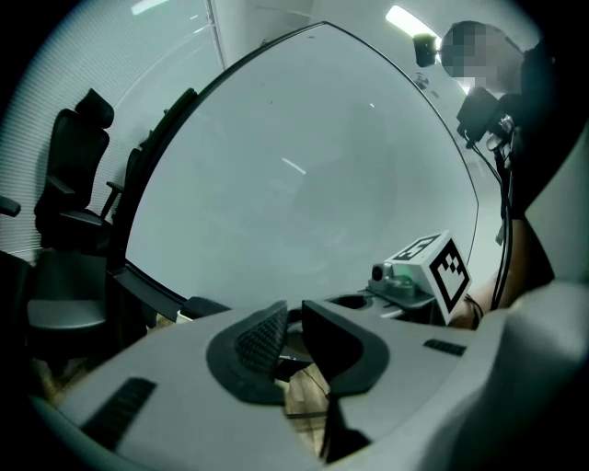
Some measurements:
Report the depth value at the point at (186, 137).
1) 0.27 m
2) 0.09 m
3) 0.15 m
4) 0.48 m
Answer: 3)
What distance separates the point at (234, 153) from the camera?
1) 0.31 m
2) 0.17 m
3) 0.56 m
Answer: 2)
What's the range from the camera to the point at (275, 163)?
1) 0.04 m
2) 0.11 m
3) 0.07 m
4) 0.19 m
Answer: 4)
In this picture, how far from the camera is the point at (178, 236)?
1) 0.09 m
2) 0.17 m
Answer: 2)
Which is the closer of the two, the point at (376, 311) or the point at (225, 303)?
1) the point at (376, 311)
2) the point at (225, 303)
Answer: 1)
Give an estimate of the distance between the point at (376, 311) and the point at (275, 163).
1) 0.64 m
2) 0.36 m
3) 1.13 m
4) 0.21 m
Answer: 4)
